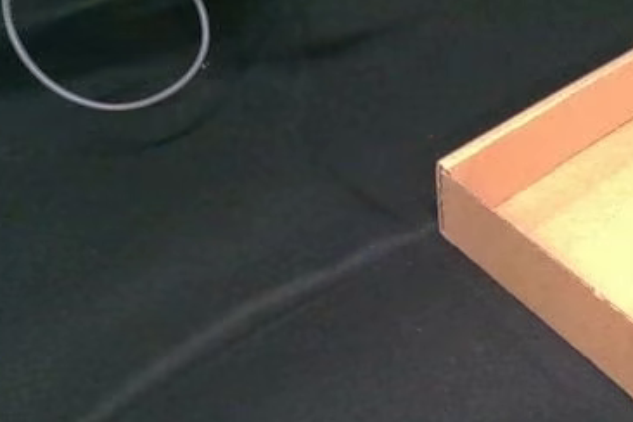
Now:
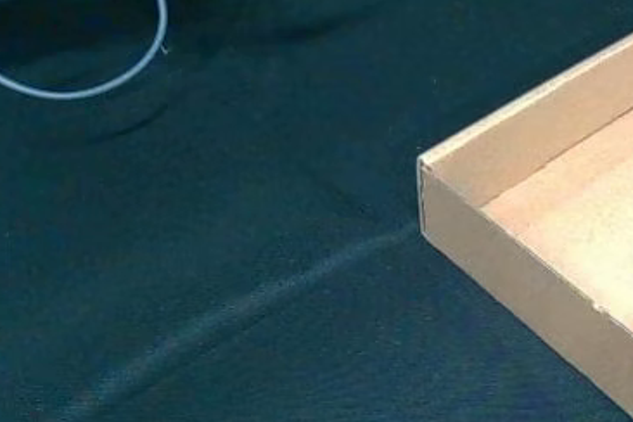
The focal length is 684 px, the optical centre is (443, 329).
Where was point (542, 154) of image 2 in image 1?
[550, 160]
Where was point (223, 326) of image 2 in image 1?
[261, 314]
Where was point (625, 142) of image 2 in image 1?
[627, 149]
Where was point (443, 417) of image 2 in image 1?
[460, 395]
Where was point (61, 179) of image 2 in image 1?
[111, 182]
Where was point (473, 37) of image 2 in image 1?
[486, 51]
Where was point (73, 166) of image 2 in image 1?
[121, 171]
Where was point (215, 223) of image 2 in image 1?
[251, 223]
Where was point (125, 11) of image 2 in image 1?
[165, 28]
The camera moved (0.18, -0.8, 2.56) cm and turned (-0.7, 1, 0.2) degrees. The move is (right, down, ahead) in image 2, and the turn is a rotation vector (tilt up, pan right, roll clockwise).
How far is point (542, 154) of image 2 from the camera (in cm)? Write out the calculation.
Match in image 1: (550, 160)
Lens distortion: small
Without the rotation = (550, 160) rotated by (0.7, -1, -0.2) degrees = (538, 151)
Disparity in x = 538 - 542 = -4 px, too small to triangulate
Depth: about 29.0 cm
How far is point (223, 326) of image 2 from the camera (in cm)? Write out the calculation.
Match in image 1: (261, 314)
Lens distortion: small
Without the rotation = (261, 314) rotated by (0.7, -1, -0.2) degrees = (248, 306)
Disparity in x = 248 - 223 = 25 px
Pixels from centre = 248 - 443 = -195 px
Depth = (focal length * move right - pixels from centre * move ahead) / disparity = (684 * 0.18 - (-195) * 2.56) / 25 = (123.12 - (-499.2)) / 25 = 622.32 / 25 = 24.9 cm
